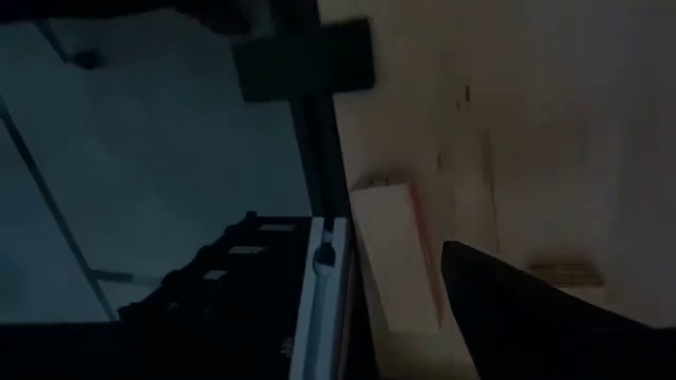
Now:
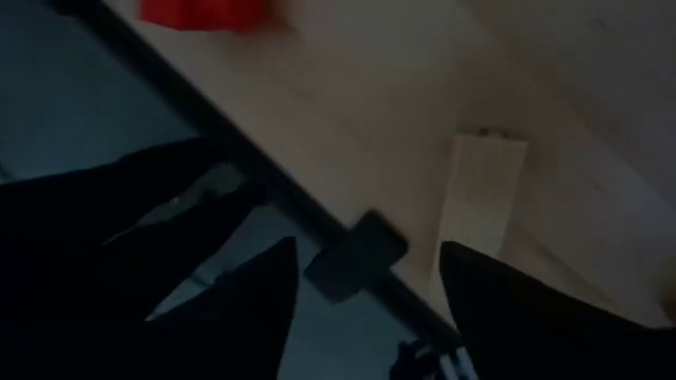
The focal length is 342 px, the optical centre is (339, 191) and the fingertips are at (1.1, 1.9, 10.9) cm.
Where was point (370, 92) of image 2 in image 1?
out of view
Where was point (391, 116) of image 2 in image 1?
out of view
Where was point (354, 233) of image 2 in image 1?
[324, 29]
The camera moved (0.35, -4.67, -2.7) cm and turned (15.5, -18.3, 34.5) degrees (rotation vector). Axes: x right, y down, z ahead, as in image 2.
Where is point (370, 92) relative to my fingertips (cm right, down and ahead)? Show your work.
In image 1: out of view, so can't triangulate
Depth ≈ 14.0 cm
Right of the camera = (x - centre x) * depth / focal length = (370 - 339) * 14.0 / 342 = 1.3 cm
Down from the camera = (y - centre y) * depth / focal length = (92 - 191) * 14.0 / 342 = -4.1 cm
Offset = (right, down, depth) - fingertips = (1.3, -4.1, 14.0) - (1.1, 1.9, 10.9) = (0.2, -6.0, 3.1) cm
Between the fingers? no
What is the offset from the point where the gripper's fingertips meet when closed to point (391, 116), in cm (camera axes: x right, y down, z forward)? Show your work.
In image 1: out of view, so can't triangulate
Depth ≈ 14.1 cm
Right of the camera = (x - centre x) * depth / focal length = (391 - 339) * 14.1 / 342 = 2.1 cm
Down from the camera = (y - centre y) * depth / focal length = (116 - 191) * 14.1 / 342 = -3.1 cm
Offset = (right, down, depth) - fingertips = (2.1, -3.1, 14.1) - (1.1, 1.9, 10.9) = (1.0, -5.0, 3.2) cm
Between the fingers? no
